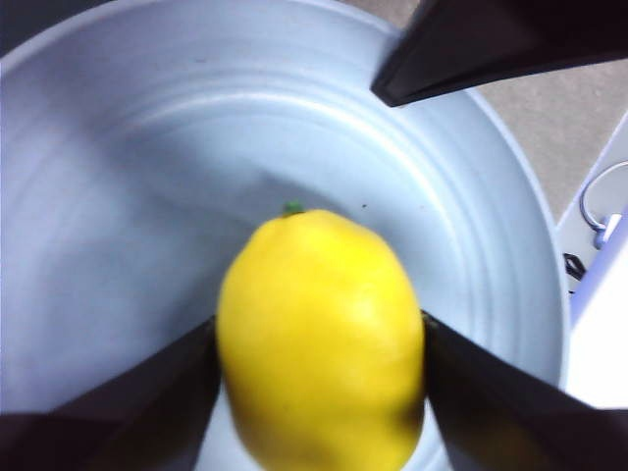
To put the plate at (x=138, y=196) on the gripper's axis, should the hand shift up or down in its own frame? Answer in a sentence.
For pointing at the plate at (x=138, y=196), the required vertical shift in the gripper's frame is up.
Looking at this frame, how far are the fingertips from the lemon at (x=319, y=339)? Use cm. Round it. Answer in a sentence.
The gap between the jaw tips and the lemon at (x=319, y=339) is about 3 cm.
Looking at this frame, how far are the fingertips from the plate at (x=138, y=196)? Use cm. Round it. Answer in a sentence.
The gap between the jaw tips and the plate at (x=138, y=196) is about 8 cm.
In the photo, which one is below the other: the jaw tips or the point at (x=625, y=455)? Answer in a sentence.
In the photo, the point at (x=625, y=455) is below the jaw tips.
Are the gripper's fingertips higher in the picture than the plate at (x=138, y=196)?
No.
